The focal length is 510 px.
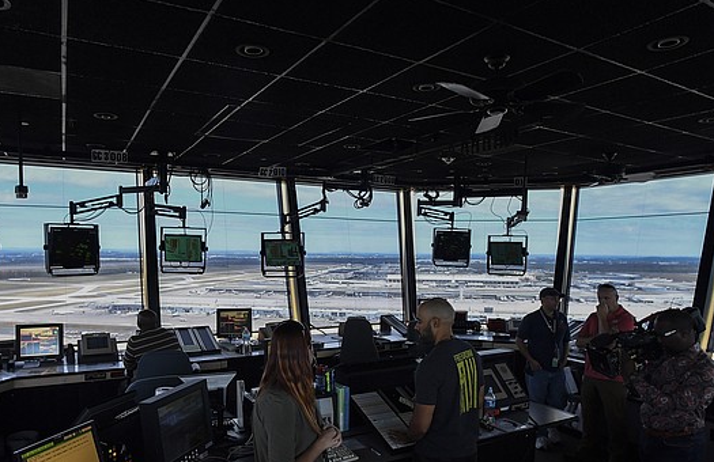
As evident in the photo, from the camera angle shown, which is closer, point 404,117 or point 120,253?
point 404,117

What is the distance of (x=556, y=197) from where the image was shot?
8792 millimetres

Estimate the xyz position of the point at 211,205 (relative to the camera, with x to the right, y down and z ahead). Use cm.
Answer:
(-213, -35, 731)

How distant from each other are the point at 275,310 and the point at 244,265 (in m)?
0.97

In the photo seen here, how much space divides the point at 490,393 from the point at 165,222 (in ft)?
16.1

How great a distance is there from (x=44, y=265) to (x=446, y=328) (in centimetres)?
486

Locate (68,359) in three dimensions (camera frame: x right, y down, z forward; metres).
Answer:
(-3.36, 1.49, 5.56)

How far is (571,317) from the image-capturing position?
27.8 ft

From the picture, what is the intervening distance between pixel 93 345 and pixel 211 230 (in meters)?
2.28

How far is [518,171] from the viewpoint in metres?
7.93

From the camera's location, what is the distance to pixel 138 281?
22.3 feet

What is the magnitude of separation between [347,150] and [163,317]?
3430mm

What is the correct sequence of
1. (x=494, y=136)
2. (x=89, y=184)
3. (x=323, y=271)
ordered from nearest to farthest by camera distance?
(x=494, y=136) → (x=89, y=184) → (x=323, y=271)

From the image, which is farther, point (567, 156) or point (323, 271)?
point (323, 271)

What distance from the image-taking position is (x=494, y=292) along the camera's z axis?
9167 mm

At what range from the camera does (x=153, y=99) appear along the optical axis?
4.12 metres

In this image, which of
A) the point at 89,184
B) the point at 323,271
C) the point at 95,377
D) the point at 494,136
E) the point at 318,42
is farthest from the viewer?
the point at 323,271

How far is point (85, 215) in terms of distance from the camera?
586cm

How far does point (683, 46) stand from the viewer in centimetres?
327

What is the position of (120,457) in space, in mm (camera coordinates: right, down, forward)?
(-1168, 1117, 2335)

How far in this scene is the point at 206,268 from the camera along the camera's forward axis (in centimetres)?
649

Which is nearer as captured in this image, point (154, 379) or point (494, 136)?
point (154, 379)

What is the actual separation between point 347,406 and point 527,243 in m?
5.30
